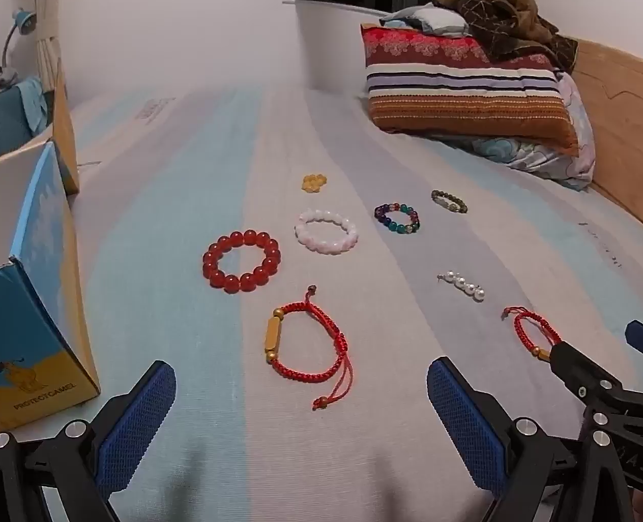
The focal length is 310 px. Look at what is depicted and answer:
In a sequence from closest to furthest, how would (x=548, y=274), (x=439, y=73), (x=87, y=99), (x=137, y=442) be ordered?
1. (x=137, y=442)
2. (x=548, y=274)
3. (x=439, y=73)
4. (x=87, y=99)

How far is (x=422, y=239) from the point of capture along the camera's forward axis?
353mm

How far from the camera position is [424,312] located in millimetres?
256

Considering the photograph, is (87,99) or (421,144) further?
(87,99)

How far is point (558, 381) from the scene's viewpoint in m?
0.204

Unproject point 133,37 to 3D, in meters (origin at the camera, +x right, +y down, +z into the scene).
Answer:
(-0.736, -0.935, 0.854)

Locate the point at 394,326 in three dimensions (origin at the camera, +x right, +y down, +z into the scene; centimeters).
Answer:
(5.8, 5.1, 23.9)

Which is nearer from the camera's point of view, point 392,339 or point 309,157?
point 392,339

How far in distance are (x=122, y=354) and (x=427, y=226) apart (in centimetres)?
35.8

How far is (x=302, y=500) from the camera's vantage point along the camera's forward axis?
130mm

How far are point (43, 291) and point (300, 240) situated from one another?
0.765 feet

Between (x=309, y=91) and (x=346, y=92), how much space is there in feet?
0.523

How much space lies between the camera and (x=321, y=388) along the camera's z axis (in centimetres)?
18.9

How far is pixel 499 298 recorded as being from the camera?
0.283 m

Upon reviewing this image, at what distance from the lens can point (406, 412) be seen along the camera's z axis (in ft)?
0.588

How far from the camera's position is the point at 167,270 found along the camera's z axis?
25.9 centimetres

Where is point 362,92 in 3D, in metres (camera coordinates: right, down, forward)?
(0.185, -0.719, 1.191)

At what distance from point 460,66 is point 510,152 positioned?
303 mm

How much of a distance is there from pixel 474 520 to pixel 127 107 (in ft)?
4.266

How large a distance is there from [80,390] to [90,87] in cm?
141.6

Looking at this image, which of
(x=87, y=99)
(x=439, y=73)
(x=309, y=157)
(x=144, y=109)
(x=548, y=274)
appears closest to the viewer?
(x=548, y=274)

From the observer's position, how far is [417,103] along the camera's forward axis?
800 millimetres

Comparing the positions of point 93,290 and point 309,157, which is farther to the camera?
point 309,157
